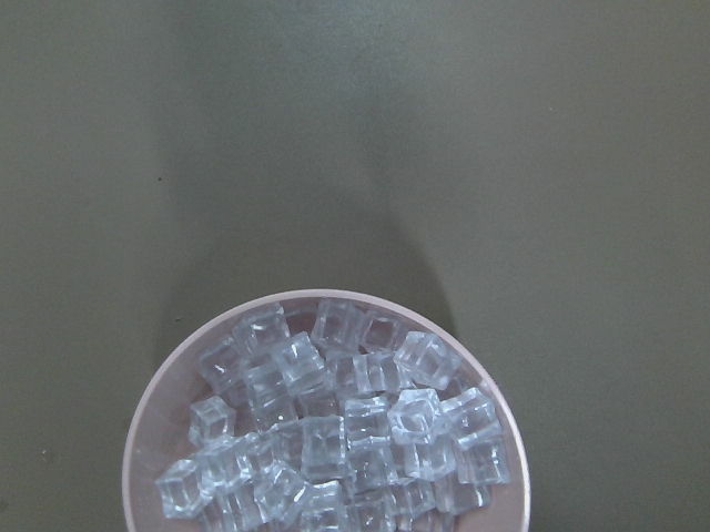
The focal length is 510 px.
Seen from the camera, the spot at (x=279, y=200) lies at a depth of 34.0 centimetres.
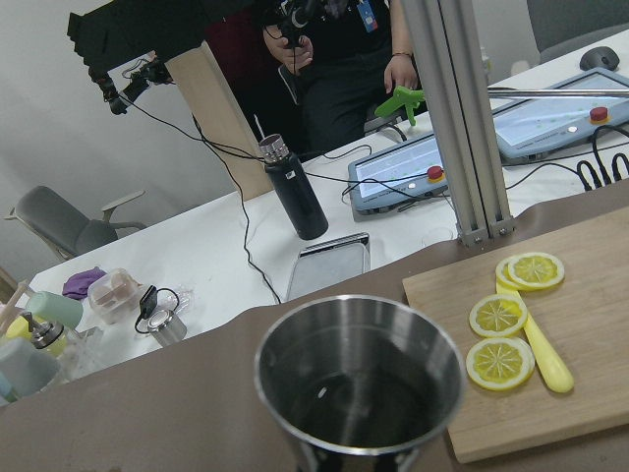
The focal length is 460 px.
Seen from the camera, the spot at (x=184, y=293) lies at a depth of 99.3 centimetres.
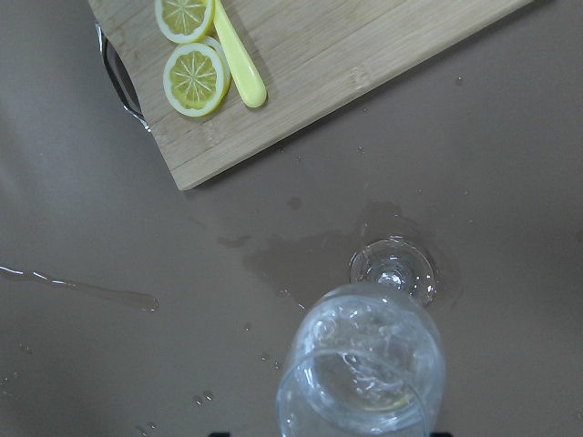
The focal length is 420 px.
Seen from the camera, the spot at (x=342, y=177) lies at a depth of 35.3 centimetres.
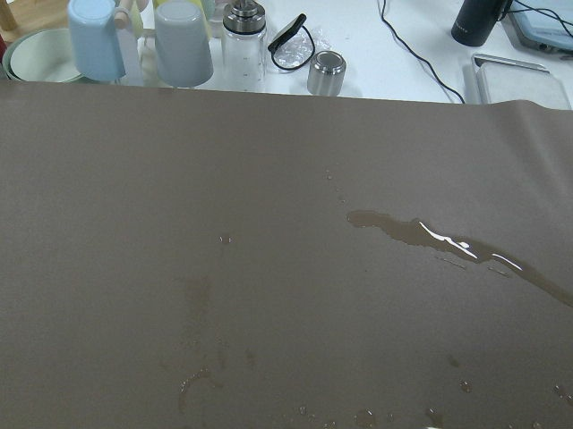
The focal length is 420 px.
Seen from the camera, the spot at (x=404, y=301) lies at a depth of 37.4 centimetres.
